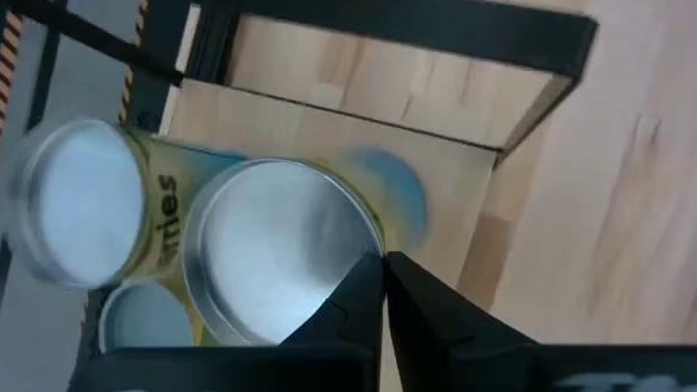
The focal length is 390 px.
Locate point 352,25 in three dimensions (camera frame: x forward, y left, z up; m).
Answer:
(0.078, -0.001, 0.035)

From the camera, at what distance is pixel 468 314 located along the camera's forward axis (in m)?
0.068

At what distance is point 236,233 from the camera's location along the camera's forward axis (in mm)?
123

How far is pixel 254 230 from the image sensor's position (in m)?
0.122

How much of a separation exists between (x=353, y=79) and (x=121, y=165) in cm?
16.8

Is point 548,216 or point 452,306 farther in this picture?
point 548,216

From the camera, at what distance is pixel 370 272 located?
9.0 centimetres

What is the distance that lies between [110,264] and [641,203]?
0.264 meters

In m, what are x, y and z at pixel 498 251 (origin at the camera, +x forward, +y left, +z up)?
(0.235, -0.092, -0.034)

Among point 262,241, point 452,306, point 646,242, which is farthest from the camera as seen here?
point 646,242

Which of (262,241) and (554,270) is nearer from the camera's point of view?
(262,241)

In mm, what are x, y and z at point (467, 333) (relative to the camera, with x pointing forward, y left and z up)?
(61, -19, -22)

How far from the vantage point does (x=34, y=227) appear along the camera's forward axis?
14.1 cm

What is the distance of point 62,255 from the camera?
140 mm

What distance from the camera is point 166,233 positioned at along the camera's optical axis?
14.2 centimetres

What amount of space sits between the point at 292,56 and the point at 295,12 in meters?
0.202

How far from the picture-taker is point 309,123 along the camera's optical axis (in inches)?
8.74

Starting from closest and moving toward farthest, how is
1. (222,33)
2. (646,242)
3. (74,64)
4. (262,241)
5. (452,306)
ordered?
(452,306) → (262,241) → (646,242) → (222,33) → (74,64)

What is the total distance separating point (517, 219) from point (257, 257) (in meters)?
0.172

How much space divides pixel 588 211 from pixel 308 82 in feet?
0.642

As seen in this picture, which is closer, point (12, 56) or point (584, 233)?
point (584, 233)

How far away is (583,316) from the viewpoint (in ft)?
0.727

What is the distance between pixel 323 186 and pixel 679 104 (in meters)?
0.220
